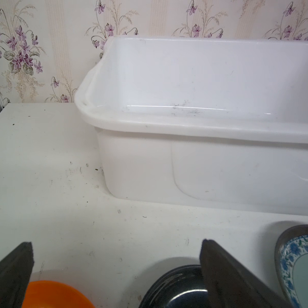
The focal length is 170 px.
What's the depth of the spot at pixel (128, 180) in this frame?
Around 0.20 meters.

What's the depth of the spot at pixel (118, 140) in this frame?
Around 0.15 meters.

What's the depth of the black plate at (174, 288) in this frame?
Around 0.17 meters.

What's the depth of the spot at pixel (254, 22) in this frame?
Around 0.47 meters.

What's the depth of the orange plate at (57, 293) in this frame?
Around 0.15 meters.

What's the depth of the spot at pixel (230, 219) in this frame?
Around 0.26 meters.

